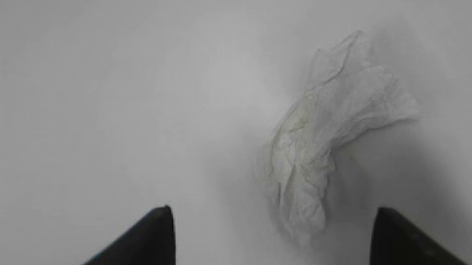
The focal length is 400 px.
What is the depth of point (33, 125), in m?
0.276
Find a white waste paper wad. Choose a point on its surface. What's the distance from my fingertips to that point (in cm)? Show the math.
Where the fingertips would meet: at (272, 240), depth: about 12.0 cm
White waste paper wad: at (350, 98), depth: about 23.5 cm
Forward = object depth - fingertip depth = 23.5 - 12.0 = 11.5 cm
Right of the fingertips: about 4.8 cm
Down from the fingertips: about -5.2 cm
Straight-line distance = sqrt(forward^2 + right^2 + down^2) = sqrt(11.5^2 + 4.8^2 + (-5.2)^2) = 13.5 cm
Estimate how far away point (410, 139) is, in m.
0.251
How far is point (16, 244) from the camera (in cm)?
28.2
